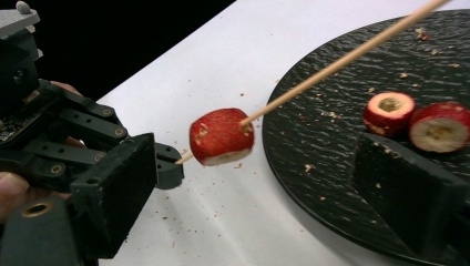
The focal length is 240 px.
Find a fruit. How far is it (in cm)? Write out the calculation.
Location: (439, 122)
Opposite edges: (439, 102), (439, 152)
Apparent size = 152 - 102 = 50 px
Actual size ≈ 2.9 cm
Distance from the camera = focal length · actual size / apparent size = 240 · 2.9 / 50 = 13.9 cm
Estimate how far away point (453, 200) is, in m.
0.06
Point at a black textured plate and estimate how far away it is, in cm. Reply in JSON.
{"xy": [415, 67], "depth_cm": 18.8}
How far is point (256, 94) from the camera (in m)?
0.27
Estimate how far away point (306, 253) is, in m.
0.15
